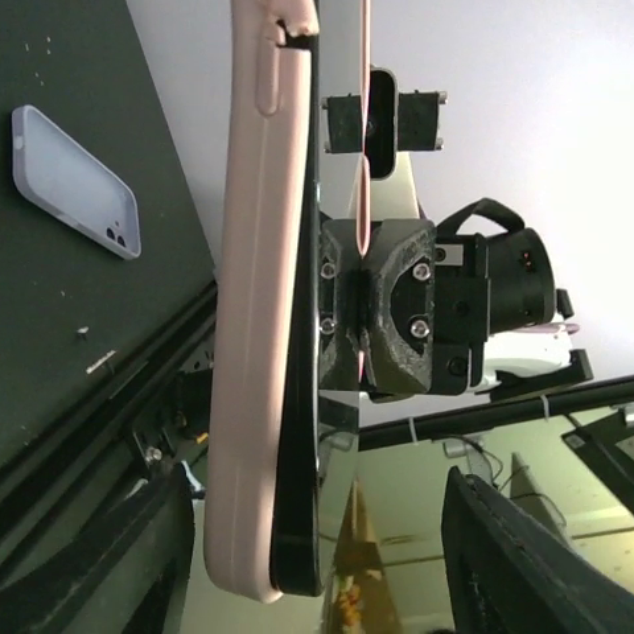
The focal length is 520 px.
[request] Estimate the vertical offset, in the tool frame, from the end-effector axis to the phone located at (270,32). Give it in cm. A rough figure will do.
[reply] 8 up
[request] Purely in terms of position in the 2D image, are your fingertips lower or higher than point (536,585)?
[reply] higher
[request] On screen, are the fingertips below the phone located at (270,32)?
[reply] yes
